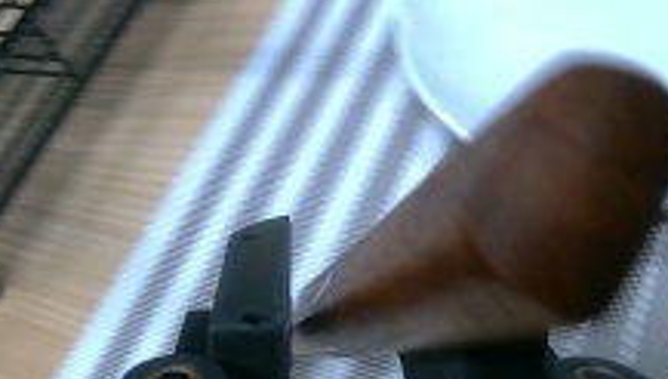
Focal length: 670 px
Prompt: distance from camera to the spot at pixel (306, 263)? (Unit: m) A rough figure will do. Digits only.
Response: 0.23

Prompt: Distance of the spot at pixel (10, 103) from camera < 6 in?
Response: no

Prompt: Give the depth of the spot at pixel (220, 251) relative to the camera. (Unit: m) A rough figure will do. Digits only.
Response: 0.24

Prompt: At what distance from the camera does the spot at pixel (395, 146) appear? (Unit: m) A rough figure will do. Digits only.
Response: 0.25

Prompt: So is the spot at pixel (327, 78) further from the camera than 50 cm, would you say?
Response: no

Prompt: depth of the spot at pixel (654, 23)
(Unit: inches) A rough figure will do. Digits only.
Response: 9

